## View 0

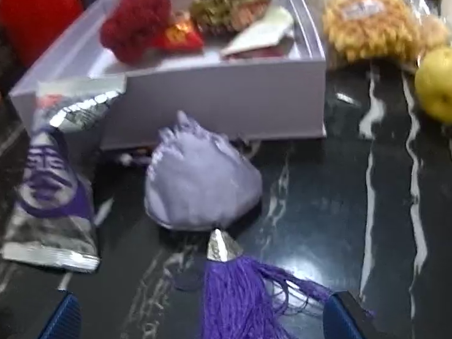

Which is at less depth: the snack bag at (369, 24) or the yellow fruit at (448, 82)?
yellow fruit
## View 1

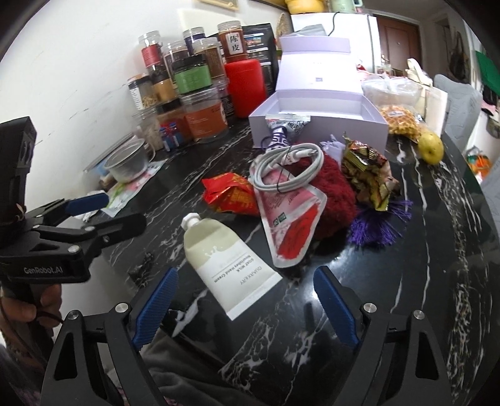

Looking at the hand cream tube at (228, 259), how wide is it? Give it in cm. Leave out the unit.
4.8
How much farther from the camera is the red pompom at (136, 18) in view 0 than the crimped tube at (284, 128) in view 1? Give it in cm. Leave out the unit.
8.2
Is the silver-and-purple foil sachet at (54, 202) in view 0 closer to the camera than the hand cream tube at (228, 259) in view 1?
no
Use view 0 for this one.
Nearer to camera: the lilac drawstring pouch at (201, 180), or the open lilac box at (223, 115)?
lilac drawstring pouch
